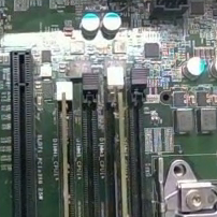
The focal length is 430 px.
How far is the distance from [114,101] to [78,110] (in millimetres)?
18

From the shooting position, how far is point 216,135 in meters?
0.191

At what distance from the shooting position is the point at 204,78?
19.3 cm

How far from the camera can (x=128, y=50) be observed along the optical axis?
19.2 centimetres

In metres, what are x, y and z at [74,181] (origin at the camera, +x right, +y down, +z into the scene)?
(-0.015, 0.031, 0.184)

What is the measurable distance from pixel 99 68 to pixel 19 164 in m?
0.054

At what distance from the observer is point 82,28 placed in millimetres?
186

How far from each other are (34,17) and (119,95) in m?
0.054

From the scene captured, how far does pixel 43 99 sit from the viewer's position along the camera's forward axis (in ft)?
0.614

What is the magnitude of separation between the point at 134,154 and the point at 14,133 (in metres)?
0.053

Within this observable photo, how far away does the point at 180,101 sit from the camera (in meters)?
0.191

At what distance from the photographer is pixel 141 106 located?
185 millimetres

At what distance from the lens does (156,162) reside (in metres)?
0.187

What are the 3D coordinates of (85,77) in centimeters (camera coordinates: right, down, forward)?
(-0.9, -1.2, 17.1)

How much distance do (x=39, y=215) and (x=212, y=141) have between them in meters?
0.083

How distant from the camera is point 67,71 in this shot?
0.620 feet

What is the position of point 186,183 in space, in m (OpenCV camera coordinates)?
(0.034, 0.033, 0.187)
